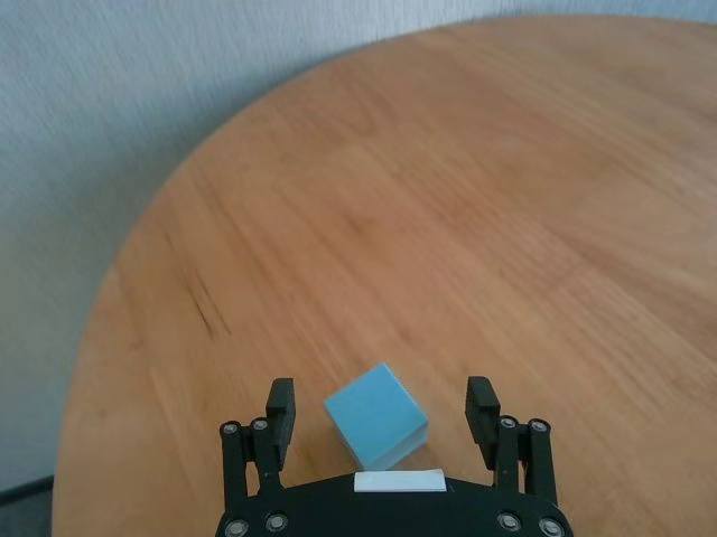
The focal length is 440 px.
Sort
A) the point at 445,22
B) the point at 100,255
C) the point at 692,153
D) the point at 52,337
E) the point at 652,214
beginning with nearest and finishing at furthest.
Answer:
1. the point at 652,214
2. the point at 692,153
3. the point at 445,22
4. the point at 100,255
5. the point at 52,337

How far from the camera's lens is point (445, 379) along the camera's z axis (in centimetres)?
20.8

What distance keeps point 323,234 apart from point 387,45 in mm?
232

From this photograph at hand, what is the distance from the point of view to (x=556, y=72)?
352mm

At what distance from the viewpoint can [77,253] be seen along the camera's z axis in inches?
19.14

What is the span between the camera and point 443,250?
254 mm

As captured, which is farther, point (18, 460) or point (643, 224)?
point (18, 460)

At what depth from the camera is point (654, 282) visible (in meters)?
0.23

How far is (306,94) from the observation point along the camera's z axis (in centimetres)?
36.3

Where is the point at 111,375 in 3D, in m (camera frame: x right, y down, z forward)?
(-0.123, 0.052, 0.223)

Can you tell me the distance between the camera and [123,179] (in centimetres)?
43.5

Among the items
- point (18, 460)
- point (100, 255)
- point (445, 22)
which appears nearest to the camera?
point (445, 22)

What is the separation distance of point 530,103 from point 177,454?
1.073 feet

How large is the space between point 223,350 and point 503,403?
0.14 metres

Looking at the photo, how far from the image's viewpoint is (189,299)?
247mm

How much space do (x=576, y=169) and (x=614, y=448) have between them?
177 millimetres

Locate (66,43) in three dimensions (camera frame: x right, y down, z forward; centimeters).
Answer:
(-22.0, -17.7, 33.4)

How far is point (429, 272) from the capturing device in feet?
0.80

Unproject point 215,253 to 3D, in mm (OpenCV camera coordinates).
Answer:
(-84, -12, 267)

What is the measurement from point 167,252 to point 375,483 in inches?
8.37

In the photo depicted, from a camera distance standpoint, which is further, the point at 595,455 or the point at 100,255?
the point at 100,255

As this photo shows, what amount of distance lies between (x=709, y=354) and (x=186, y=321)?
0.853 ft

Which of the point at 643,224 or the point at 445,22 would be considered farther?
the point at 445,22
